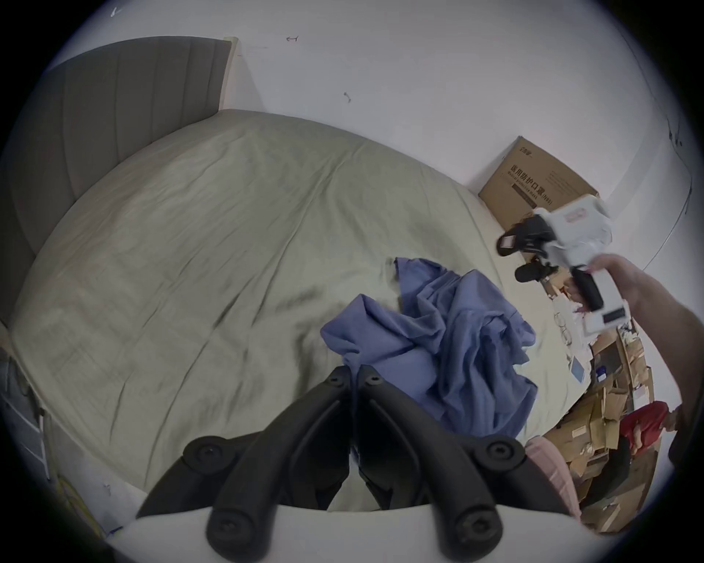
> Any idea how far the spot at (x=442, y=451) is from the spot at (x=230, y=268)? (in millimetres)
Close to 251 millimetres.
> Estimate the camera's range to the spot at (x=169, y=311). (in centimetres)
I'd say 16.3 centimetres.
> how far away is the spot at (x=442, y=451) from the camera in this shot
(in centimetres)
About 4.5 centimetres from the camera.
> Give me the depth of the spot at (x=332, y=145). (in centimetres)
59.2 centimetres.
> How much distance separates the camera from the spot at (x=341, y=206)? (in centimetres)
Approximately 36.8 centimetres.
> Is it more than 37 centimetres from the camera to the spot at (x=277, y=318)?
no
